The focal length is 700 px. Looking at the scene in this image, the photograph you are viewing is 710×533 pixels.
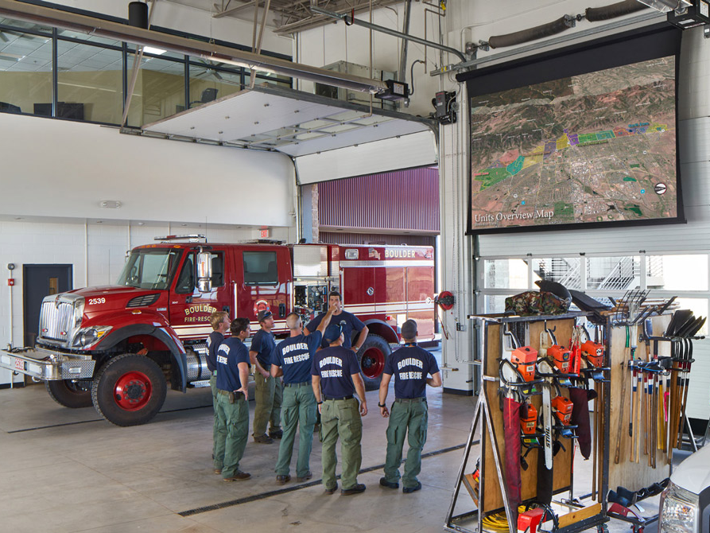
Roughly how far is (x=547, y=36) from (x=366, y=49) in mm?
4314

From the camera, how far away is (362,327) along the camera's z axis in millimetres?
9664

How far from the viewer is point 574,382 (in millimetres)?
5494

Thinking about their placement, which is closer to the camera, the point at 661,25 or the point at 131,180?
the point at 661,25

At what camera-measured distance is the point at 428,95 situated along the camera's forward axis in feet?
41.6

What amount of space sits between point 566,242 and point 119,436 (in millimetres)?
6945

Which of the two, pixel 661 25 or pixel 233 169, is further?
pixel 233 169

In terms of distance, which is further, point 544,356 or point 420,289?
point 420,289

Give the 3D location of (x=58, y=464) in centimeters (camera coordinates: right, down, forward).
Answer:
(-336, 225, 801)

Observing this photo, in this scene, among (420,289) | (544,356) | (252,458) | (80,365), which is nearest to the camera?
(544,356)

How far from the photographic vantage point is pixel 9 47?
13.1m

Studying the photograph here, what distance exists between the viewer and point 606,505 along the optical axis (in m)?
5.55

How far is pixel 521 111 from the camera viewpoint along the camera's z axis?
424 inches

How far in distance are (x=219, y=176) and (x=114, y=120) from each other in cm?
231

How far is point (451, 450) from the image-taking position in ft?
27.2

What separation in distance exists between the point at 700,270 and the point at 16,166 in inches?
438

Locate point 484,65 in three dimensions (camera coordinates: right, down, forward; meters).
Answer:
(2.14, -3.31, 11.51)

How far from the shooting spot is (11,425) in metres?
10.1

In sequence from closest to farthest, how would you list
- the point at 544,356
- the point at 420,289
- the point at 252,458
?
the point at 544,356, the point at 252,458, the point at 420,289

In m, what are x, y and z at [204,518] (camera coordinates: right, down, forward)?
(-1.31, 2.19, 6.14)

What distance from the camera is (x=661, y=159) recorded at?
9.13 meters

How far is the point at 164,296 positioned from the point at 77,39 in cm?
636

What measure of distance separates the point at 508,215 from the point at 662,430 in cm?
525
